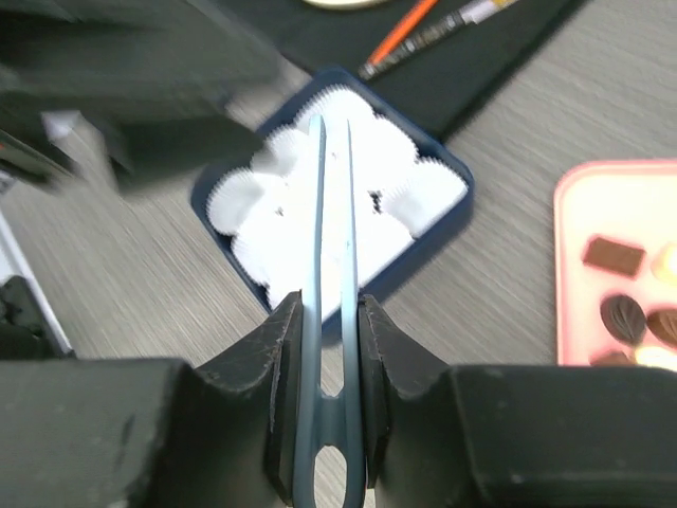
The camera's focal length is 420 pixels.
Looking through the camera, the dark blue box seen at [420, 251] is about 305 mm away.
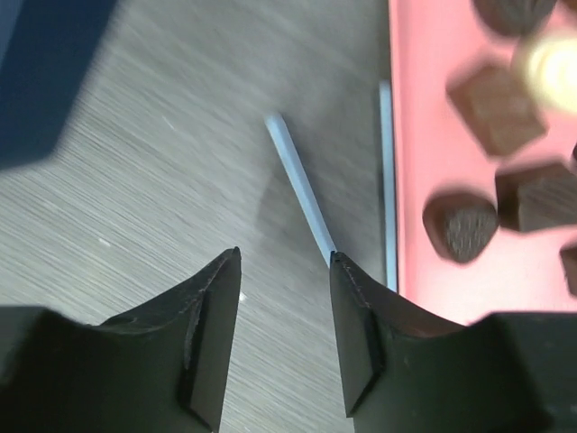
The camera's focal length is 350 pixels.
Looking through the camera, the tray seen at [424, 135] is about 147 mm away.
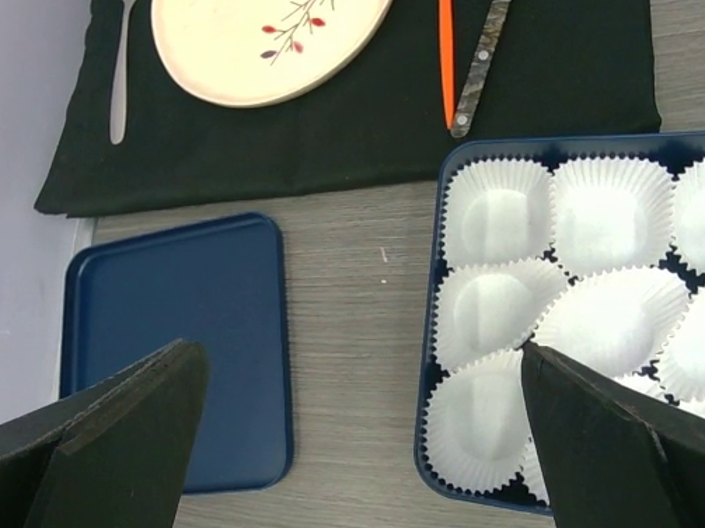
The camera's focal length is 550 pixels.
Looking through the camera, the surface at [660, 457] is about 77 mm away.
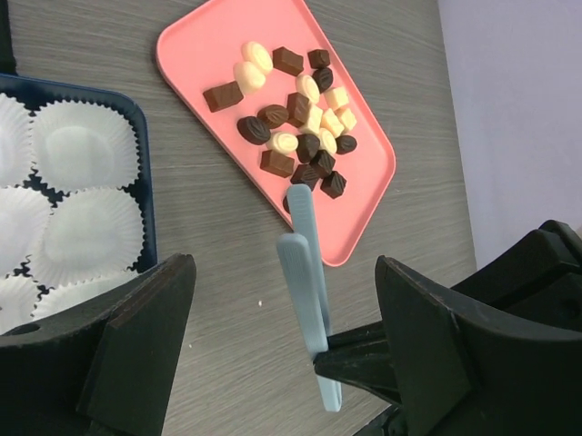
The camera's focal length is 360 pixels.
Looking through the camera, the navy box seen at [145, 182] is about 250 mm away.
